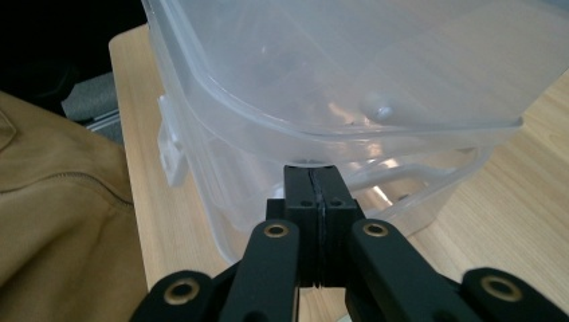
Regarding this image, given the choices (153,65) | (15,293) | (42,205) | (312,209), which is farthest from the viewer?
(153,65)

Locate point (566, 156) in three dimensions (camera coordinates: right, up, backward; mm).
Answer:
(267, 4, -273)

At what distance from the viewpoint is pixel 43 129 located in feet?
1.14

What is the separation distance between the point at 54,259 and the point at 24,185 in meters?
0.09

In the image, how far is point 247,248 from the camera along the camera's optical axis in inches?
2.48

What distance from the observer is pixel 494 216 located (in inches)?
9.94

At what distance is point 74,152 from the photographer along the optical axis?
319 millimetres

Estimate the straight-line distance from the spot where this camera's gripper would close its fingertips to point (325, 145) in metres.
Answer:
0.02

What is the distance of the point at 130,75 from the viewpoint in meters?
0.46

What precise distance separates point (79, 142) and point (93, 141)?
0.069 ft

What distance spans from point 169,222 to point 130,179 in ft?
0.28

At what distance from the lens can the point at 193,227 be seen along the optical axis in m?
0.29

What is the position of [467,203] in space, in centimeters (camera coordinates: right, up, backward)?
(16.6, -3.8, -26.3)

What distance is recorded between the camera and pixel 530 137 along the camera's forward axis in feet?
0.95

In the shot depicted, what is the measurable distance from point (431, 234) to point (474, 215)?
4.3 cm

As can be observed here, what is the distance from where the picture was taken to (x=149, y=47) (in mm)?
507

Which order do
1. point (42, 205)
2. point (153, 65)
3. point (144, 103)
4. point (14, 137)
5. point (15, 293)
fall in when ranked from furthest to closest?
point (153, 65)
point (144, 103)
point (14, 137)
point (42, 205)
point (15, 293)

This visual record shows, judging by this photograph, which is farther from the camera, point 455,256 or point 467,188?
point 467,188

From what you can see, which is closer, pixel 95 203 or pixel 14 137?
pixel 95 203

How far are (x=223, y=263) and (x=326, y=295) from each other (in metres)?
0.10

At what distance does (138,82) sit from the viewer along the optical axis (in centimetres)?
45.0

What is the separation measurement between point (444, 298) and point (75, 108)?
6.285 feet

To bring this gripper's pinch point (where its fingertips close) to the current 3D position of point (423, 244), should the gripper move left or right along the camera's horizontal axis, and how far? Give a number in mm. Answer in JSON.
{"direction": "right", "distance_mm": 110}

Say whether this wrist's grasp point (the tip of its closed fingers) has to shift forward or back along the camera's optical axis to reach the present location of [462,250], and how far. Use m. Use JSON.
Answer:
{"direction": "forward", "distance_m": 0.128}

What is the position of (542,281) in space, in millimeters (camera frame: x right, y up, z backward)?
(196, -91, -220)

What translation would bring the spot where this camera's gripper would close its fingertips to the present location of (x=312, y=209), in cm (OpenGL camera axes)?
(-0.1, -0.7, 3.4)

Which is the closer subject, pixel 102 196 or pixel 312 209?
pixel 312 209
